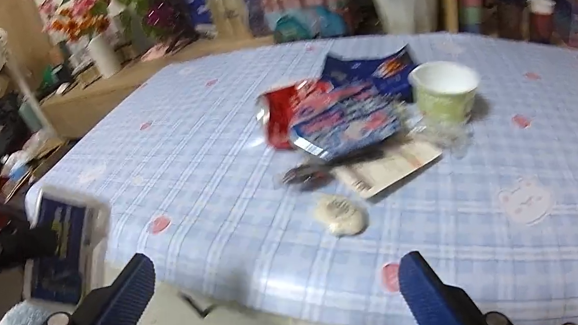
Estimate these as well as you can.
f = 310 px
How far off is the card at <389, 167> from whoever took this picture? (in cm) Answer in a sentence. The camera sees the card at <389, 167> at a depth of 29.6 centimeters.
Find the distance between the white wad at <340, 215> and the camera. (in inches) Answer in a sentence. The depth of the white wad at <340, 215> is 10.6 inches.
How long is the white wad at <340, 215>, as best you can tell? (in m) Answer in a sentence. The longest side of the white wad at <340, 215> is approximately 0.052 meters.
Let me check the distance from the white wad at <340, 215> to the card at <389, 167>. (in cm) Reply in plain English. Straight-line distance, the white wad at <340, 215> to the card at <389, 167>: 7.5 centimeters.
